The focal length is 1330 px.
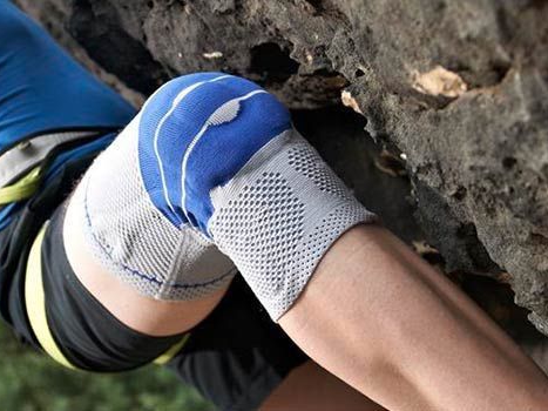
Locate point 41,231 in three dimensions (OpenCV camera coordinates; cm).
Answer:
(-35, 4, 198)

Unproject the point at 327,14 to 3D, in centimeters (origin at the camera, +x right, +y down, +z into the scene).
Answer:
(6, -23, 161)

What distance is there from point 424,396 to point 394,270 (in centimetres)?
16

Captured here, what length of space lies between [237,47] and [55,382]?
20.0 ft

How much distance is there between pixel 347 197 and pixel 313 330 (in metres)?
0.16

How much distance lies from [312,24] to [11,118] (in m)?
0.68

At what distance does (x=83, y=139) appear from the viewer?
2097mm

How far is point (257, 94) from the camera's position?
62.5 inches

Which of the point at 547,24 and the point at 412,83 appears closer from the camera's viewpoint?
the point at 547,24

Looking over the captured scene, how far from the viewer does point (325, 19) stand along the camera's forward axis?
163 cm

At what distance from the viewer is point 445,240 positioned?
1804 millimetres

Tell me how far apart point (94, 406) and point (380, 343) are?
6497 millimetres

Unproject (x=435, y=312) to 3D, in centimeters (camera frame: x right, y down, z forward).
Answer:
(18, 12, 147)

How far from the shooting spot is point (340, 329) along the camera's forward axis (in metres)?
1.51

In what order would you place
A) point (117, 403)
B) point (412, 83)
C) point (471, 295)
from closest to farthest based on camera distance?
1. point (412, 83)
2. point (471, 295)
3. point (117, 403)

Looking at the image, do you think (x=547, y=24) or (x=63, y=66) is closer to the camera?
(x=547, y=24)

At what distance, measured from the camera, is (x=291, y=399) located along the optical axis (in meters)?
2.34

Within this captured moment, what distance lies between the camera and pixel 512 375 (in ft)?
4.81

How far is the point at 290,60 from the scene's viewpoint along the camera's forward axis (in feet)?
6.53

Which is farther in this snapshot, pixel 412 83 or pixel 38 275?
pixel 38 275

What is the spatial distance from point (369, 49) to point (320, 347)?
35cm

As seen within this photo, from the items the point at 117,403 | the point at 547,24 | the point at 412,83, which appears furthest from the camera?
the point at 117,403

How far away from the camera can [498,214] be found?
148cm
